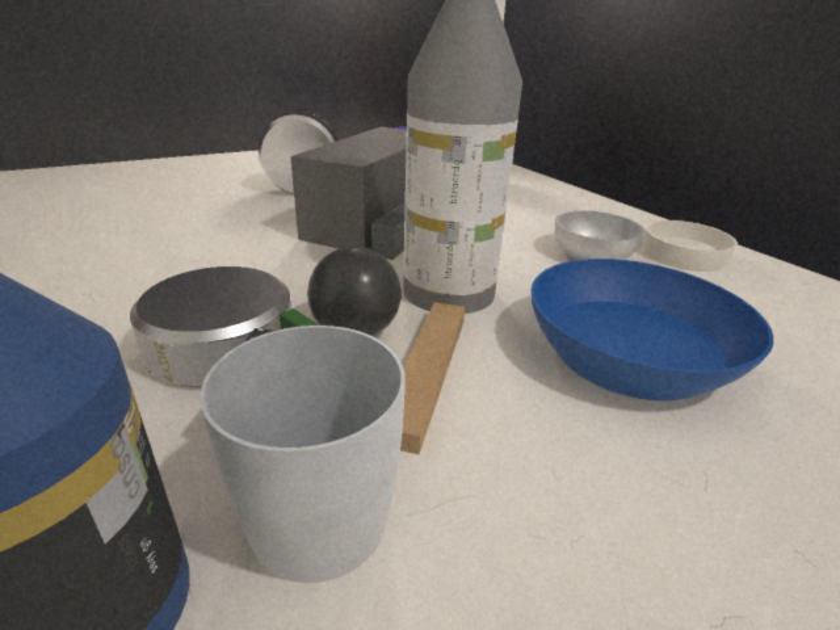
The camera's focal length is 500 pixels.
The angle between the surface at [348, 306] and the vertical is 13°.
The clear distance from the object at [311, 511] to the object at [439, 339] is 0.016 m.
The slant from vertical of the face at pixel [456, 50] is 27°.
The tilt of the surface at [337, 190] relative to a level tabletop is 90°.
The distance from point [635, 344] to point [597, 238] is 0.181 m.
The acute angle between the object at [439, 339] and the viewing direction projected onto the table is 13°.
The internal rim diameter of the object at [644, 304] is 0.127 m.
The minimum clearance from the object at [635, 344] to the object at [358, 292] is 0.078 m.
